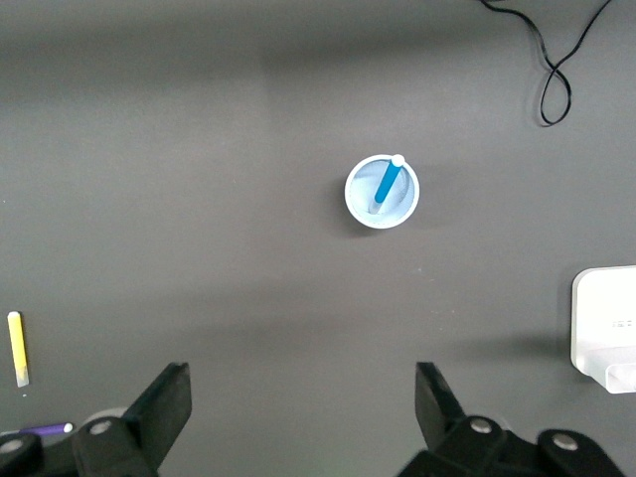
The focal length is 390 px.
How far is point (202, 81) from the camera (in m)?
0.555
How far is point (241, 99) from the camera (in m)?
0.557
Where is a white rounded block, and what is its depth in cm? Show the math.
Location: (606, 328)
Edges: (603, 267), (603, 387)
Size in the image = 387 - 267 = 120 px
Real size ≈ 17.0 cm
Distance from the camera = focal length · real size / size in the image = 390 · 17.0 / 120 = 55.2 cm
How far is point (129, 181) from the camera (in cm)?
58.8
